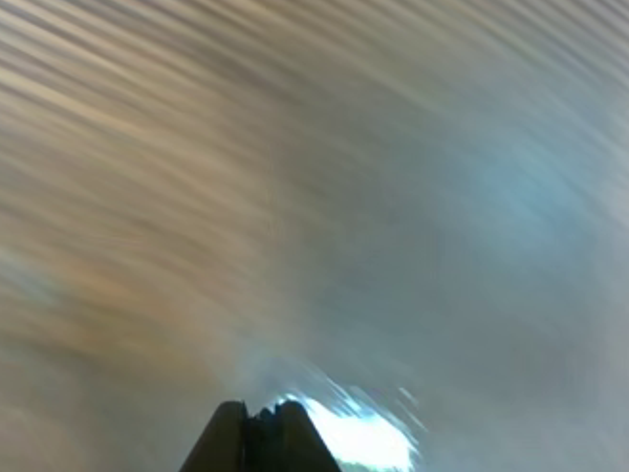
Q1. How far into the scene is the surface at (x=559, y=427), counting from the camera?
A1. 151 mm.

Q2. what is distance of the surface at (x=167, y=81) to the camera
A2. 90 mm.

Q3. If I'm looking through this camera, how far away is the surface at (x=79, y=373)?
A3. 108 mm.

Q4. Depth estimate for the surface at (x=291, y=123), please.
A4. 99 mm.

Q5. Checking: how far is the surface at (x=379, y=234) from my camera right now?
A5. 113 mm.

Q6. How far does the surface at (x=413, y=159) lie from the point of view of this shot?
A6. 109 mm.

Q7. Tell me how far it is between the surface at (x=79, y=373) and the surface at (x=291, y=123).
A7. 57 mm.

